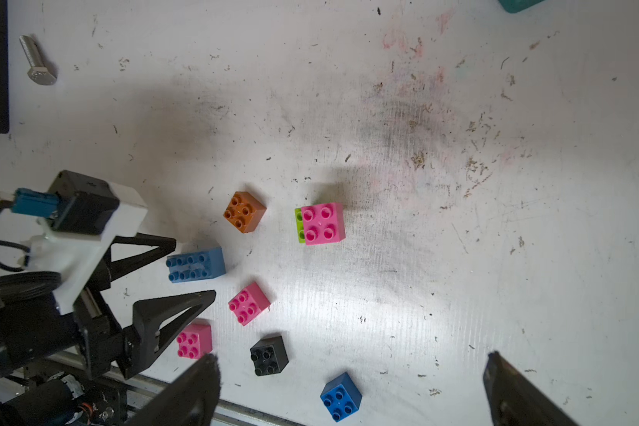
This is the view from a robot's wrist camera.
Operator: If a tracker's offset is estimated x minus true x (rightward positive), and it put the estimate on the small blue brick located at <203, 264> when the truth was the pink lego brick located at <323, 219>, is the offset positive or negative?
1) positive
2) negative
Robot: 2
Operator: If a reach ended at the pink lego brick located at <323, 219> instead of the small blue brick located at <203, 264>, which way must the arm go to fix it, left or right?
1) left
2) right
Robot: 1
